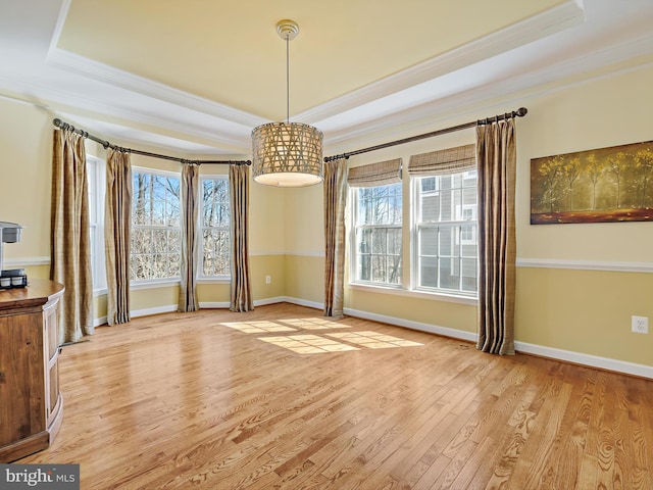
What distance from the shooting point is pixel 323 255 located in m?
5.30

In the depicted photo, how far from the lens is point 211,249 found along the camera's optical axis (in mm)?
5438

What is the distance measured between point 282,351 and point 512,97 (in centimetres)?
347

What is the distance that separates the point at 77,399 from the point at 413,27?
12.4 ft

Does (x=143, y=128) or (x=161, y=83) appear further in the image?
(x=143, y=128)

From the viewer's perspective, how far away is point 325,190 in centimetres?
493

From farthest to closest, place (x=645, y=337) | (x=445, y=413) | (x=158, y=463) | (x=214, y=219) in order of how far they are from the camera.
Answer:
(x=214, y=219)
(x=645, y=337)
(x=445, y=413)
(x=158, y=463)

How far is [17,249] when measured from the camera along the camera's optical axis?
3.30 m

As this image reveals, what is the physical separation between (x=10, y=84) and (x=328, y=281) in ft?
13.5

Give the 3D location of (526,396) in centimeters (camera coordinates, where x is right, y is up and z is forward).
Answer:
(147, -111, 241)

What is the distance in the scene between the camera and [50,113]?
3.52 metres

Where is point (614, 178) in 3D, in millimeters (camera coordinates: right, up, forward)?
(2413, 560, 2764)

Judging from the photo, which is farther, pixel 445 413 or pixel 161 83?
pixel 161 83

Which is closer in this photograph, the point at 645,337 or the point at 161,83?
the point at 645,337

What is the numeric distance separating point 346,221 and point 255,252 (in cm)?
176

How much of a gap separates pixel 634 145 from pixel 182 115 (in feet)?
15.1

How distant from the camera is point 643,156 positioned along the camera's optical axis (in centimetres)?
264

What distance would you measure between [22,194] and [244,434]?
3365 mm

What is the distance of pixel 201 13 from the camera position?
2.43m

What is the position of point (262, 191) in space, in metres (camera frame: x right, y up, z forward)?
(-1.09, 0.92, 5.64)

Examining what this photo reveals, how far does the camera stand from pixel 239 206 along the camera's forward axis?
5270 millimetres

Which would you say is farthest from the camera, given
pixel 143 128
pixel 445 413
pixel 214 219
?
pixel 214 219

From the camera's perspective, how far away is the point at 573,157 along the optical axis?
2.95 metres
